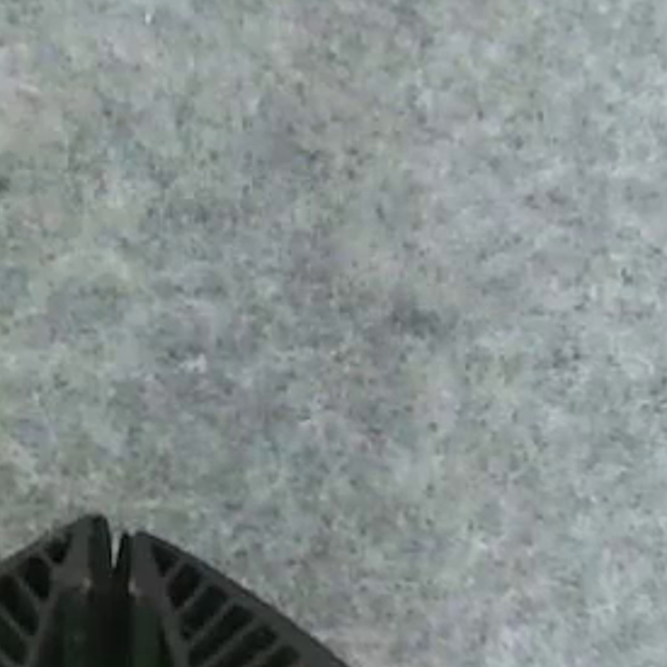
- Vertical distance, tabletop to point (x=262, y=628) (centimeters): 4
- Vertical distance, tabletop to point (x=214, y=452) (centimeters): 0
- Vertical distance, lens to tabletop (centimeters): 15
